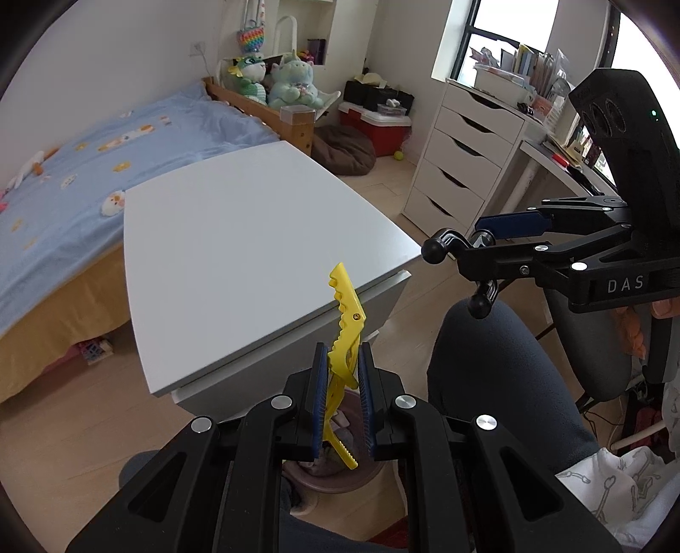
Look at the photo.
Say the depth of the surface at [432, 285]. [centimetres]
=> 96.6 cm
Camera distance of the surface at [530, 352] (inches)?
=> 9.3 in
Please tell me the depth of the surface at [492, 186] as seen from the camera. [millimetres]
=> 778 mm
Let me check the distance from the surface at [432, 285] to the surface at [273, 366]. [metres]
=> 0.806 m
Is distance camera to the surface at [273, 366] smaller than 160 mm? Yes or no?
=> no
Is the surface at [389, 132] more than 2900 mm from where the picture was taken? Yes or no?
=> no
